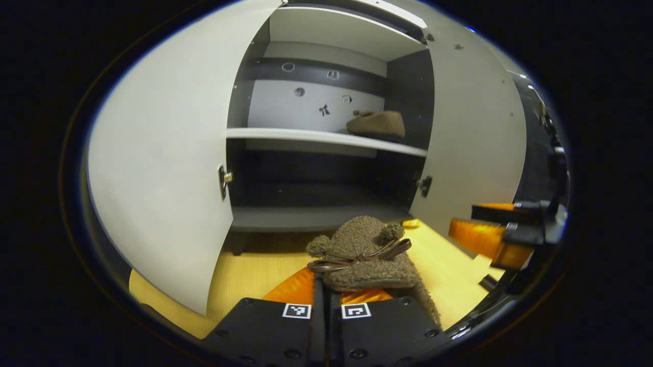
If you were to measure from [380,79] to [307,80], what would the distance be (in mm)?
301

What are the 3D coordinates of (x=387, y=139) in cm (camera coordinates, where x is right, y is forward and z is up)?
(14.9, 35.8, 12.8)

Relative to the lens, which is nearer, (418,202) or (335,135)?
(335,135)

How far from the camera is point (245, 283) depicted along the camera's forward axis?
258 mm

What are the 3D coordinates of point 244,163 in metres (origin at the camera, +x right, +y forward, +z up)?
(-0.262, 0.472, 0.085)

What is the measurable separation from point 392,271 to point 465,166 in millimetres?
327

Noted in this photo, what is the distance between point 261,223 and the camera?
31.0 centimetres

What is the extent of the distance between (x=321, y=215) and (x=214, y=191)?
0.770ft

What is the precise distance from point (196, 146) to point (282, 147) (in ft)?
1.263

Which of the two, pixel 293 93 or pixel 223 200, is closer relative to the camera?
pixel 223 200

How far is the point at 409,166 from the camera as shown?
434 mm

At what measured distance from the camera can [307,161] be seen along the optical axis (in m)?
0.554

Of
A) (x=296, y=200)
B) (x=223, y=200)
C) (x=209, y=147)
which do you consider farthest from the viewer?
(x=296, y=200)

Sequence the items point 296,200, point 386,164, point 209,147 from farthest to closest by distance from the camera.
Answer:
1. point 386,164
2. point 296,200
3. point 209,147

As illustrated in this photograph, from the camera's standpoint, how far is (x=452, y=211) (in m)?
0.287

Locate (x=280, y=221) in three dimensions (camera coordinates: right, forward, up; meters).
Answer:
(-0.097, 0.330, -0.084)

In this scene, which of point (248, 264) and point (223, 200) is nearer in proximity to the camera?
point (223, 200)

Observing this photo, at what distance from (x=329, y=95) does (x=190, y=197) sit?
0.550 meters

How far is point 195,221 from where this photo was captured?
0.476ft

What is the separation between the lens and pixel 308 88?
47.1 centimetres

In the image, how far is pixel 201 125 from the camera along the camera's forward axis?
0.144m

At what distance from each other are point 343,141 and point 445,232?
335mm

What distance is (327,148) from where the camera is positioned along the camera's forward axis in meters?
0.553
